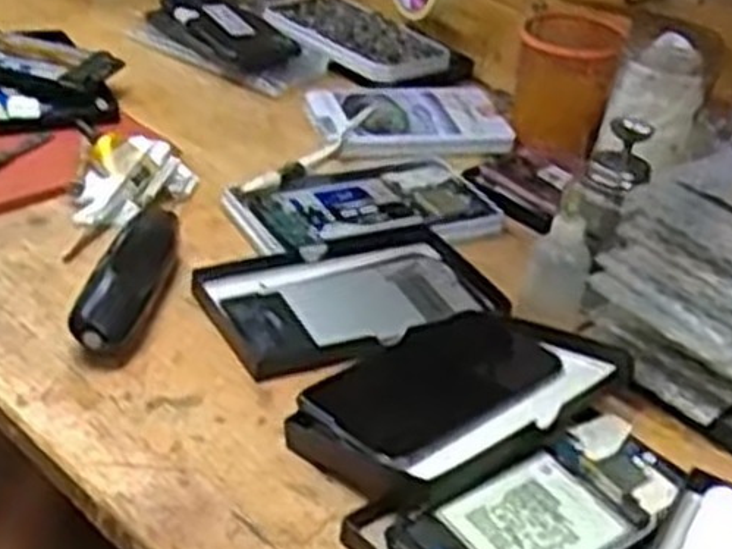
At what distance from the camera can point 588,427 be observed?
1.986 feet

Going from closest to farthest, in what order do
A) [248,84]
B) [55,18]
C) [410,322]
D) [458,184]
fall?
1. [410,322]
2. [458,184]
3. [248,84]
4. [55,18]

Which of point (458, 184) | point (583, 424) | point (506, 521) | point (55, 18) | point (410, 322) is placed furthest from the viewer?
point (55, 18)

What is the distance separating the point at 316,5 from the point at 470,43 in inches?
5.97

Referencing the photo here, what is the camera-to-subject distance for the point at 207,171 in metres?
0.85

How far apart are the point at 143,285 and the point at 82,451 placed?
130mm

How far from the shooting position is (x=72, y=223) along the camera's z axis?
754 mm

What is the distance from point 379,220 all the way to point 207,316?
0.508 feet

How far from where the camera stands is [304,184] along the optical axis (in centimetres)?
80.1

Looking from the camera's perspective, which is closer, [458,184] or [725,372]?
[725,372]

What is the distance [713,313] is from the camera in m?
0.62

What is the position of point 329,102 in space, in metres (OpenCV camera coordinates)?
(-0.029, -0.135, 0.915)

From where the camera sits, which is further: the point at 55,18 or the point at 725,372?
the point at 55,18

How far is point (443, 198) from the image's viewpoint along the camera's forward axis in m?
0.81

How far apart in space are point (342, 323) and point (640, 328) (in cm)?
16.9

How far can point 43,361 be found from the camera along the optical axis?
63.7cm

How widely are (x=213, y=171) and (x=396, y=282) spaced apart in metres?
0.20

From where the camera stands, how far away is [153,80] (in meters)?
0.93

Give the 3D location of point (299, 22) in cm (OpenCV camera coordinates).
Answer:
(-5.8, -22.1, 102.4)

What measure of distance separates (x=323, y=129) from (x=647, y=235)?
30.6 centimetres

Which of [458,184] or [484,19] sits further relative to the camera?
[484,19]

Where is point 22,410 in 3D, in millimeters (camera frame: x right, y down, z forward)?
(-177, 70, 601)

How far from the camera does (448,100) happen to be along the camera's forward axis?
943 mm
